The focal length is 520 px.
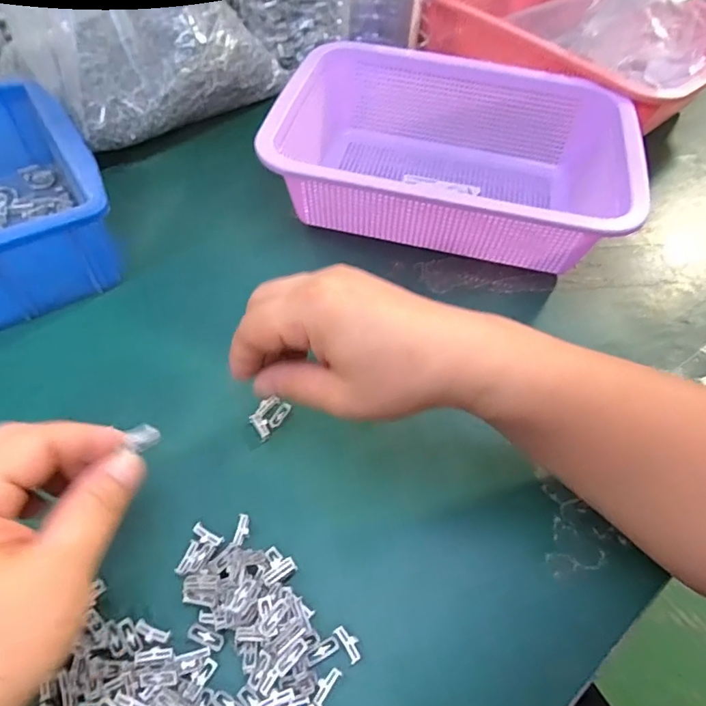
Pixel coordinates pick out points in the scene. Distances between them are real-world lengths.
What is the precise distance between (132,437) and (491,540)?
187 millimetres

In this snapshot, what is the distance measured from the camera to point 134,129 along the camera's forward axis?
42.3cm

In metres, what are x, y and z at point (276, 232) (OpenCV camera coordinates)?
(-0.059, -0.093, 0.401)

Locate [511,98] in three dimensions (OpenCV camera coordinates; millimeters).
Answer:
(136, -218, 444)

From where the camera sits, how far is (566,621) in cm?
25.6

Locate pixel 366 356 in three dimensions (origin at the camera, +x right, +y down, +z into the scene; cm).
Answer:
(0.6, 0.2, 21.8)

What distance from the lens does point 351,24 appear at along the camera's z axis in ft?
1.634

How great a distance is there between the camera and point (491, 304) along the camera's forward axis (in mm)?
371

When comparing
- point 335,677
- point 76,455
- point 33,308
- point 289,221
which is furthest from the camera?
point 289,221

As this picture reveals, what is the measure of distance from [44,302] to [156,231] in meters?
0.104

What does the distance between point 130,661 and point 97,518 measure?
7.9cm

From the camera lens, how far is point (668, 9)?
422 millimetres

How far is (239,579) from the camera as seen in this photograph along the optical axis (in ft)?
0.800

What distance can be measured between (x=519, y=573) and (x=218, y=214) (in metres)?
0.336

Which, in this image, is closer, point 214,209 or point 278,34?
point 214,209

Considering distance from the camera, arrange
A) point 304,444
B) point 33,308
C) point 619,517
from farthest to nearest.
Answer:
point 33,308, point 304,444, point 619,517

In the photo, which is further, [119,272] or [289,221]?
[289,221]

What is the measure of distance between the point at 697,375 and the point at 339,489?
254mm

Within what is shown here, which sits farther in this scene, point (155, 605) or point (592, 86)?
point (592, 86)

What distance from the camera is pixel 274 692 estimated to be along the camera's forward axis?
0.736 feet

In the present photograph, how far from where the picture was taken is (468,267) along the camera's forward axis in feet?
1.303

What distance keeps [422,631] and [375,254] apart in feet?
0.846

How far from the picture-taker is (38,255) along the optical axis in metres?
0.314
